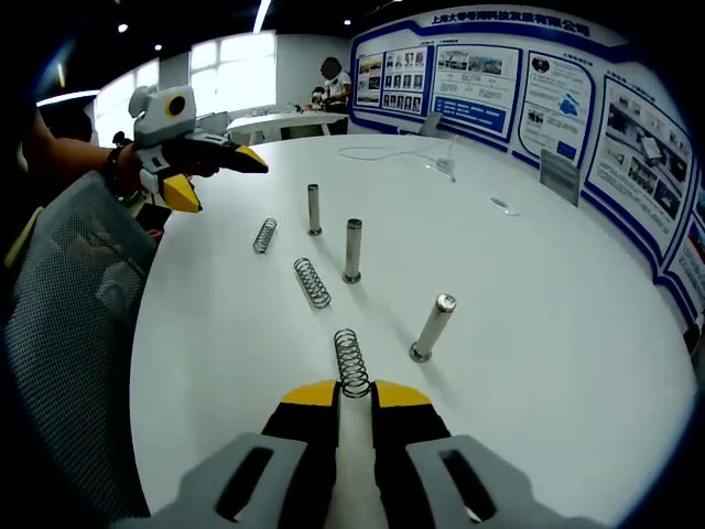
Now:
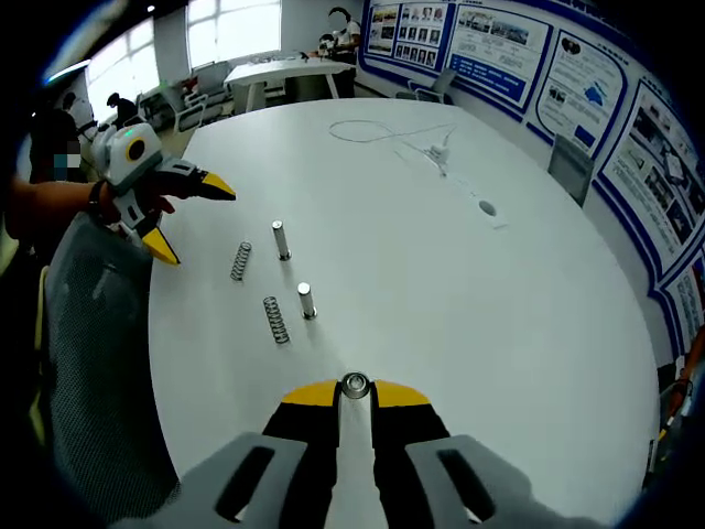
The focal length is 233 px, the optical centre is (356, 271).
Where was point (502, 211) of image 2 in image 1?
[512, 205]
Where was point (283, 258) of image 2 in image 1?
[313, 233]
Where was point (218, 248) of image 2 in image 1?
[237, 230]
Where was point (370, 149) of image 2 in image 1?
[381, 164]
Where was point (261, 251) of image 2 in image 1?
[286, 232]
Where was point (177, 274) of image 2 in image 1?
[187, 254]
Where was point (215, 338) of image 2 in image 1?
[227, 310]
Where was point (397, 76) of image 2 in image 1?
[386, 126]
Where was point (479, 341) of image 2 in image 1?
[533, 298]
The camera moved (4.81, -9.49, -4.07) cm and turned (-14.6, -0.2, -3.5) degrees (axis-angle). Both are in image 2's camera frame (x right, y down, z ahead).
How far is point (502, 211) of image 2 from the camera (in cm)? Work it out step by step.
Match in image 1: (512, 205)
Lens distortion: too large to triangulate
Depth ≈ 39.8 cm
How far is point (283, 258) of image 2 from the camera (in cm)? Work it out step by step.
Match in image 1: (313, 233)
Lens distortion: small
Without the rotation = (313, 233) rotated by (14.6, 0.2, 3.5) degrees = (315, 165)
Disparity in y = 165 - 258 = -93 px
Pixels from centre = 165 - 271 = -106 px
Depth = (focal length * move down - pixels from centre * move ahead) / disparity = (233 * (-9.49) - (-106) * (-4.07)) / (-93) = (-2211.17 - 431.42) / (-93) = -2642.59 / (-93) = 28.4 cm
